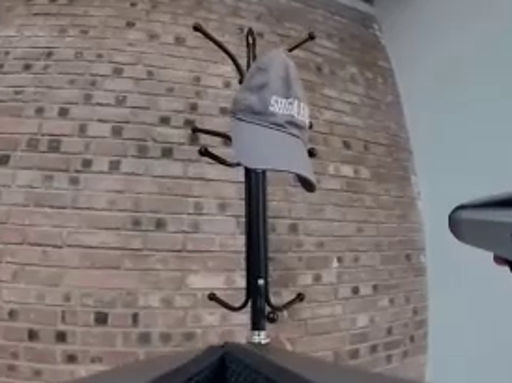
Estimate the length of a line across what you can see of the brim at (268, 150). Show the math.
Real size: about 12.4 cm
Endpoints: (232, 136), (310, 167)
Apparent size = sqrt((310 - 232)^2 + (167 - 136)^2) = 84 px
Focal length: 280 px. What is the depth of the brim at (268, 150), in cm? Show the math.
Depth = focal length * real size / apparent size = 280 * 12.4 / 84 = 41.3 cm
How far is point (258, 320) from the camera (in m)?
0.59
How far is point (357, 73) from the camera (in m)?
1.26
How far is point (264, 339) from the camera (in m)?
0.59
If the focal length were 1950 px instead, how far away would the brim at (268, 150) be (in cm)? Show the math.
Depth = focal length * real size / apparent size = 1950 * 12.4 / 84 = 287.9 cm
